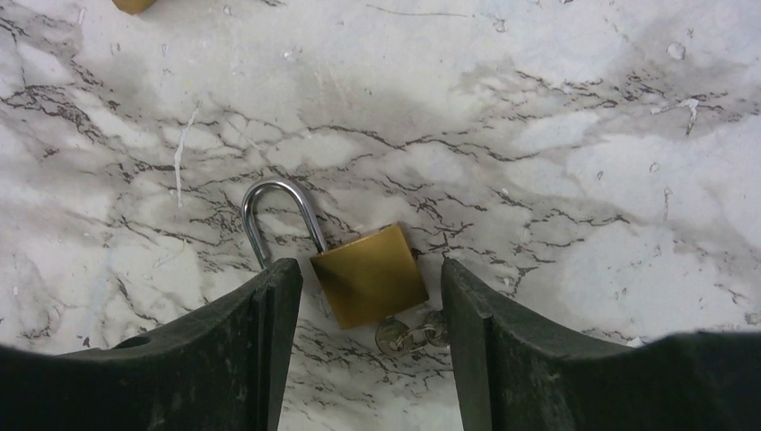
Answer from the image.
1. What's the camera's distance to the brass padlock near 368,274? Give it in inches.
5.6 in
